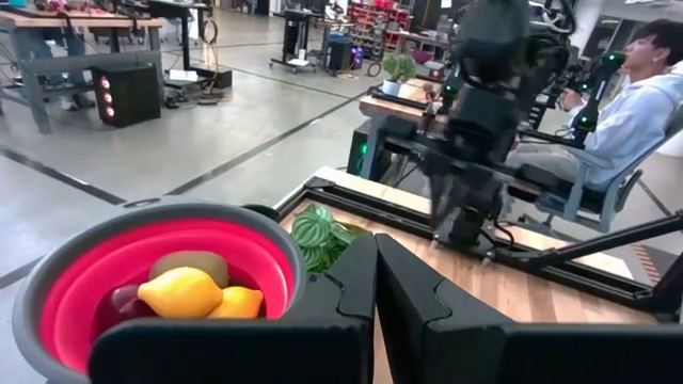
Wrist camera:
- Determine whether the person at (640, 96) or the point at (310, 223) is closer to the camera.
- the point at (310, 223)
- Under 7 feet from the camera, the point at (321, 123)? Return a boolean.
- false
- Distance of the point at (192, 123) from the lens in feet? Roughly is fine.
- ~11 feet
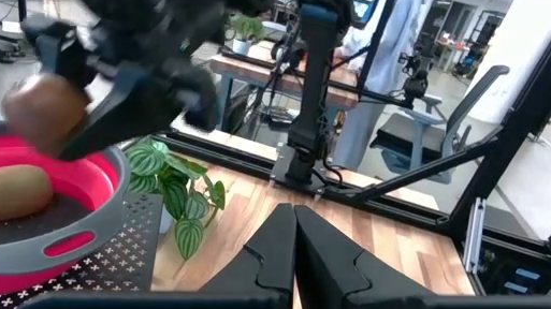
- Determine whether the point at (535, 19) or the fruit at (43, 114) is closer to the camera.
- the fruit at (43, 114)
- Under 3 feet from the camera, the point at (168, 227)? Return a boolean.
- true
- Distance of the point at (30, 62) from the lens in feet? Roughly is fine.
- ~11 feet
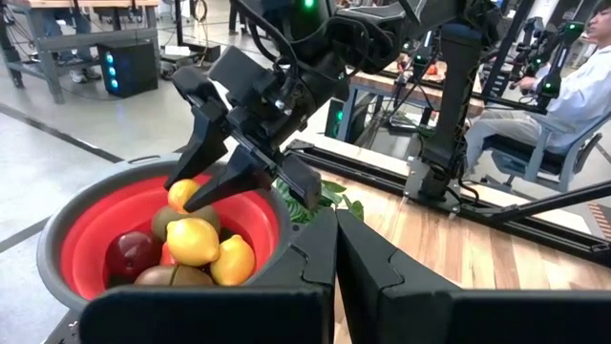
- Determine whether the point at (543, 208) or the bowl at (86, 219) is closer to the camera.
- the bowl at (86, 219)
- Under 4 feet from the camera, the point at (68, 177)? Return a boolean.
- false
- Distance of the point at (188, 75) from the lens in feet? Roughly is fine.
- ~1 foot
